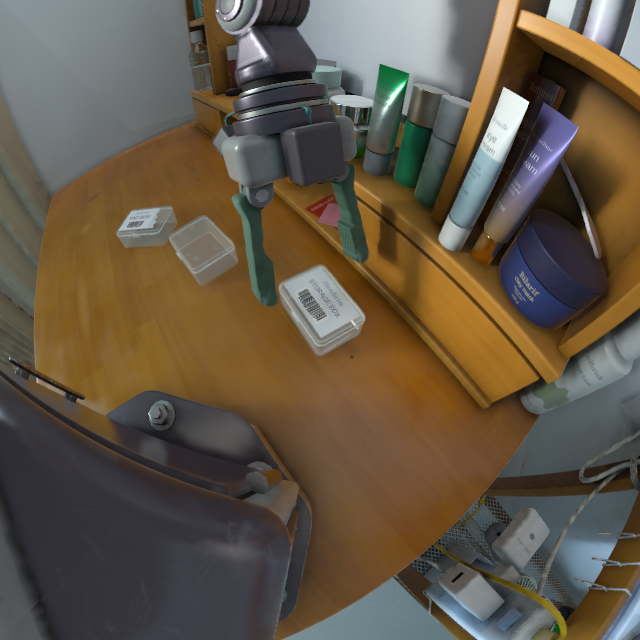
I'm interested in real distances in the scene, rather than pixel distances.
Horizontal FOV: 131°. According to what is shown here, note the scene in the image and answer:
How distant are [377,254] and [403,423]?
0.573 ft

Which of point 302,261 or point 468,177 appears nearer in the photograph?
point 468,177

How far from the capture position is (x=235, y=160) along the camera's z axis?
0.478 feet

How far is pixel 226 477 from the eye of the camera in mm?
70

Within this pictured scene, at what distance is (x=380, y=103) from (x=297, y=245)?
0.201m

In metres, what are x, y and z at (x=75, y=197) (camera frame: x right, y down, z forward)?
(-0.584, -0.292, 0.440)

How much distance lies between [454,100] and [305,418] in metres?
0.301

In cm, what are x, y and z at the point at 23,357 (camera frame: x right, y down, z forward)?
(-110.1, 13.9, 60.9)

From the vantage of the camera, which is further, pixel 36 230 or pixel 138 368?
pixel 36 230

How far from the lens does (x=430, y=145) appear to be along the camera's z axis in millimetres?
194

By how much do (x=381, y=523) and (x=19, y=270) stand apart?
104.7cm

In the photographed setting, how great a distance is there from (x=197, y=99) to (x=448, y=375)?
77.2 cm

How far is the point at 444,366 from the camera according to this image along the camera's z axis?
0.898 ft

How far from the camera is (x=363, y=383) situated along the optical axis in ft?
0.865

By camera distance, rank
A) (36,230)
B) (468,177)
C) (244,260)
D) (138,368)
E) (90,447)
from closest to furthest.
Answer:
(90,447), (468,177), (138,368), (244,260), (36,230)

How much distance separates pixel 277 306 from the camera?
0.995 ft

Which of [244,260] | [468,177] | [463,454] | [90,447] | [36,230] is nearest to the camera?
[90,447]

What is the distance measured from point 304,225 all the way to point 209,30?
0.483m

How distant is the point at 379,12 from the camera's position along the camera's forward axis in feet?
0.501

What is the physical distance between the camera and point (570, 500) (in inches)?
11.26

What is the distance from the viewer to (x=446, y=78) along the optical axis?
0.542ft

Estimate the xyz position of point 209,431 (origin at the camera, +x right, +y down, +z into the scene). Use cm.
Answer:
(-8.5, 8.6, 19.2)

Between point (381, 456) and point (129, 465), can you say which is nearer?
point (129, 465)
